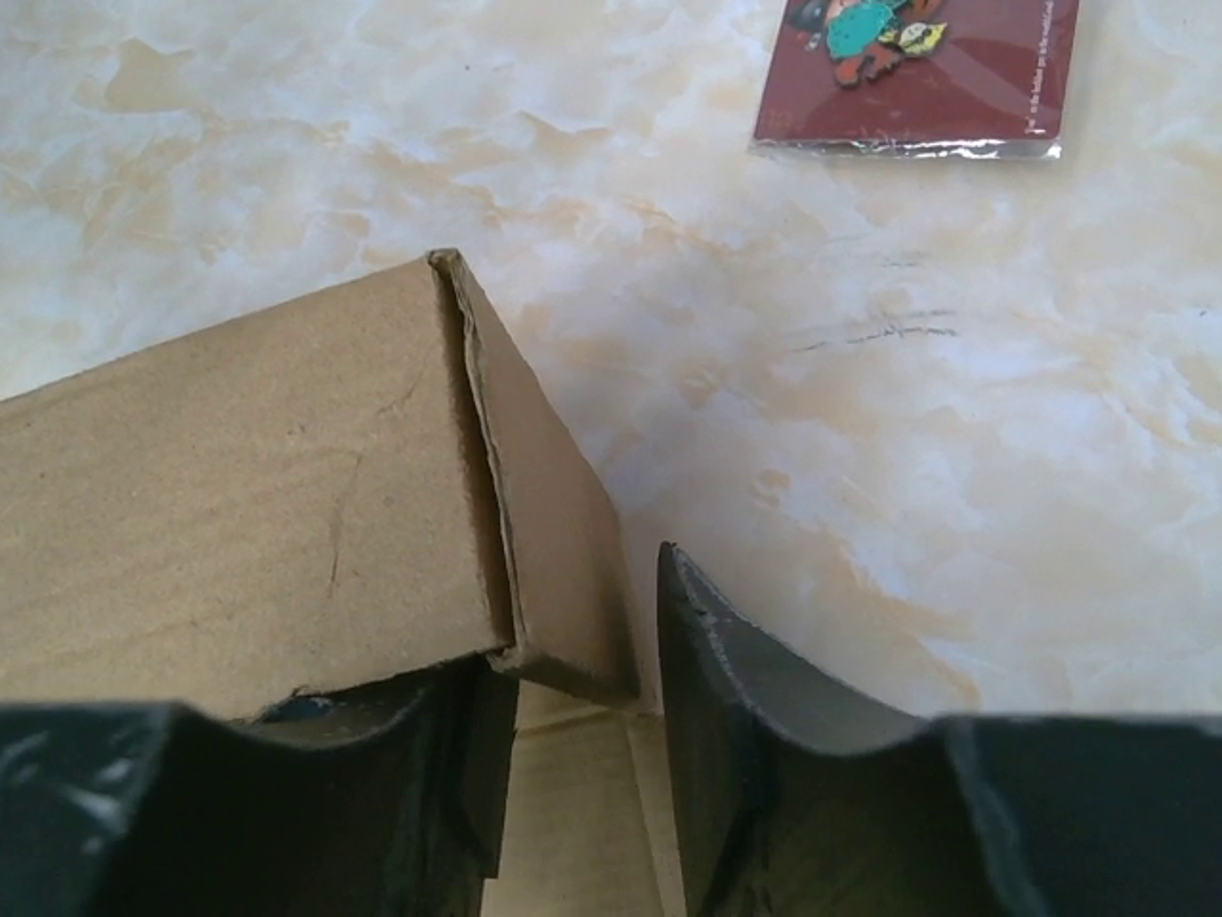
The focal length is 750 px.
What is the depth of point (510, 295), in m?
0.19
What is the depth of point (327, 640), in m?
0.08
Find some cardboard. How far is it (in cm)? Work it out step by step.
Pixel: (329, 491)
Opposite edges: (302, 298), (318, 688)
Span in pixels = sqrt((318 - 302)^2 + (688 - 298)^2) = 390 px
True span ≈ 4.5 cm
Depth = focal length * true span / span in pixels = 750 * 4.5 / 390 = 8.7 cm
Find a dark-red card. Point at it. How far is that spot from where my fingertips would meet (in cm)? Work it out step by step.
Where the fingertips would meet: pixel (592, 566), depth ≈ 14.9 cm
Dark-red card: pixel (871, 75), depth ≈ 18.3 cm
Forward = object depth - fingertip depth = 18.3 - 14.9 = 3.4 cm
Right of the fingertips ≈ 6.8 cm
Down from the fingertips ≈ -11.6 cm
Total distance = sqrt(forward^2 + right^2 + down^2) = sqrt(3.4^2 + 6.8^2 + (-11.6)^2) = 13.9 cm
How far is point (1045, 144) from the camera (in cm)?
17.1
